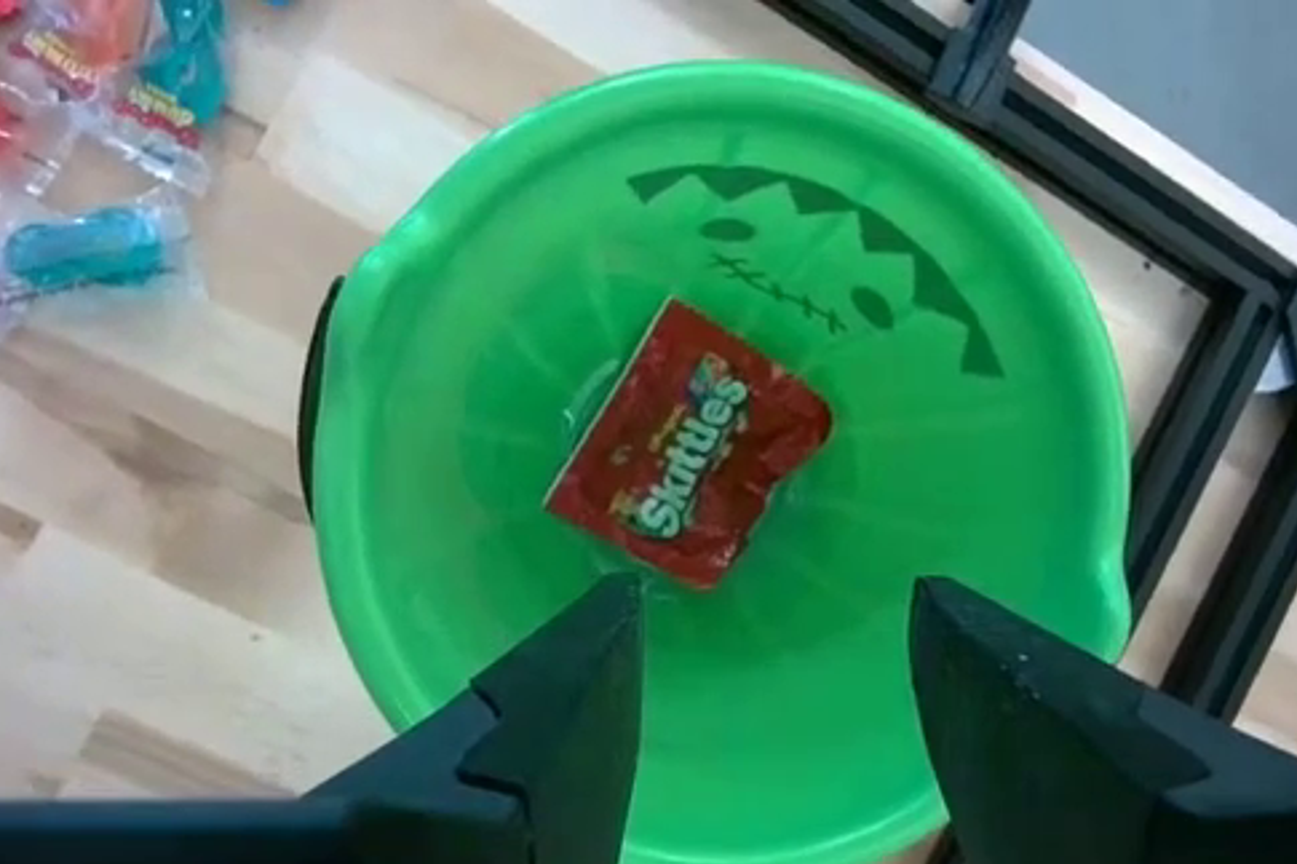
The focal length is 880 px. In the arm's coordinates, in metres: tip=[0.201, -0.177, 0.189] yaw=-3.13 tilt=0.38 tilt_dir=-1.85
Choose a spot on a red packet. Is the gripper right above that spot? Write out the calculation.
Red packet: pixel (707, 429)
Going straight down, the gripper lands at: (686, 532)
Offset right in the picture ≈ 0.006 m
Offset up in the picture ≈ 0.034 m
Picture right, in the arm's axes = (cos(yaw), sin(yaw)) = (cos(-3.13), sin(-3.13)) = (-1.000, -0.012)
Picture up, in the arm's axes = (-sin(yaw), cos(yaw)) = (0.012, -1.000)
Move = offset right × picture right + offset up × picture up = 0.006 × (-1.000, -0.012) + 0.034 × (0.012, -1.000) = (-0.006, -0.034) m
Target = tip + move = (0.201, -0.177) + (-0.006, -0.034) = (0.195, -0.211) m
Length of the move = √((-0.006)² + (-0.034)²) = 0.035 m
Lined up (within 0.02 m)? 0.035 ≥ 0.02, so no
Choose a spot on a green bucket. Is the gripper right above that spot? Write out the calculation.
Green bucket: pixel (736, 188)
Going straight down, the gripper lands at: (686, 532)
Offset right in the picture ≈ 0.005 m
Offset up in the picture ≈ 0.088 m
Picture right, in the arm's axes = (cos(yaw), sin(yaw)) = (cos(-3.13), sin(-3.13)) = (-1.000, -0.012)
Picture up, in the arm's axes = (-sin(yaw), cos(yaw)) = (0.012, -1.000)
Move = offset right × picture right + offset up × picture up = 0.005 × (-1.000, -0.012) + 0.088 × (0.012, -1.000) = (-0.004, -0.088) m
Target = tip + move = (0.201, -0.177) + (-0.004, -0.088) = (0.197, -0.265) m
Length of the move = √((-0.004)² + (-0.088)²) = 0.088 m
Lined up (within 0.02 m)? 0.088 ≥ 0.02, so no
